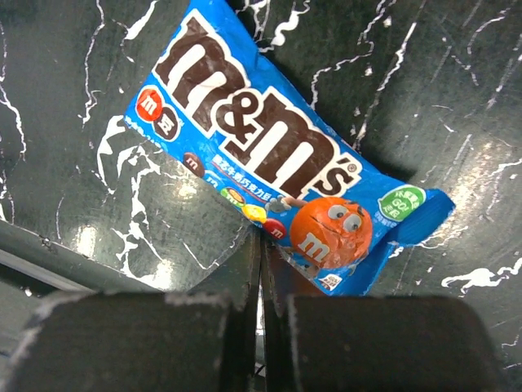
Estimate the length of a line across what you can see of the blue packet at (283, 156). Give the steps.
Real size ≈ 11.4 cm
Opposite edges: (164, 52), (391, 251)
Size in pixels = √((391 - 164)² + (251 - 52)²) = 302 px
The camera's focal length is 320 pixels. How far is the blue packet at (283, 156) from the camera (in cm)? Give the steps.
Distance = focal length × real size / size in pixels = 320 × 11.4 / 302 = 12.1 cm
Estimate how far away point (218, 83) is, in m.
0.11
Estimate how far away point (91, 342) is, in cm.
3.2
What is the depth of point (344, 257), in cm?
12.0
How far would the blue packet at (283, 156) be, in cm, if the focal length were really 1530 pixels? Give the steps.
Distance = focal length × real size / size in pixels = 1530 × 11.4 / 302 = 57.8 cm
